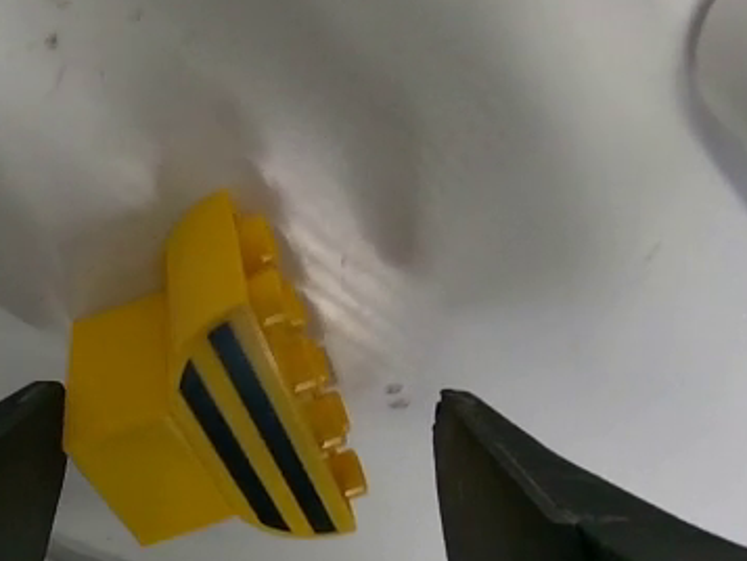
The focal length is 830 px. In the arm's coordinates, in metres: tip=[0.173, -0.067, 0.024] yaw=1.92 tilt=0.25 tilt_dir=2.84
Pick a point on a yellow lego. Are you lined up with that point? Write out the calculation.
Yellow lego: pixel (206, 419)
Where the gripper would land: (240, 405)
Gap right in the image ≈ -0.007 m
Gap up in the image ≈ 0.015 m
Image right, in the arm's axes = (cos(yaw), sin(yaw)) = (cos(1.92), sin(1.92)) = (-0.342, 0.940)
Image up, in the arm's axes = (-sin(yaw), cos(yaw)) = (-0.940, -0.342)
Move = gap right * image right + gap up * image up = -0.007 * (-0.342, 0.940) + 0.015 * (-0.940, -0.342) = (-0.012, -0.012) m
New position = tip + move = (0.173, -0.067) + (-0.012, -0.012) = (0.161, -0.079) m
Length of the move = sqrt((-0.012)^2 + (-0.012)^2) = 0.017 m
Lined up (within 0.02 m)? 0.017 < 0.02, so yes
